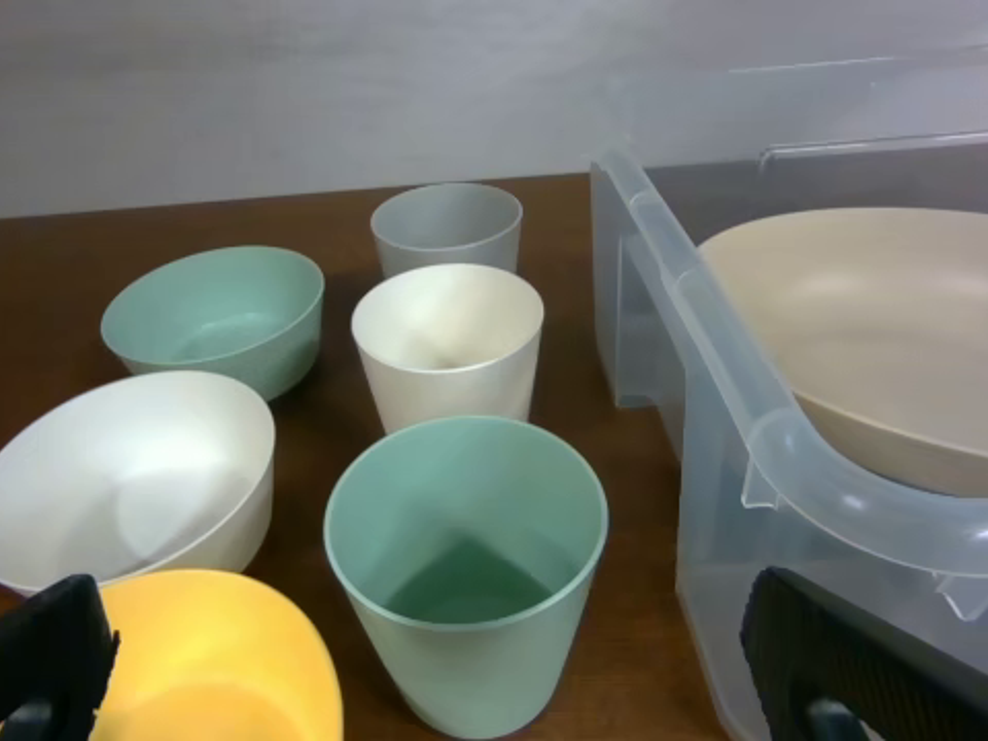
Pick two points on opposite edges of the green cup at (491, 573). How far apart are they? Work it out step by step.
True size: about 9.2 cm
Endpoints: (414, 427), (553, 690)
Size in pixels = sqrt((553 - 414)^2 + (690 - 427)^2) = 297 px
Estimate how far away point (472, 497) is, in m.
0.230
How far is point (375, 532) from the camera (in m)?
0.216
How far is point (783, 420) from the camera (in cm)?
13.7
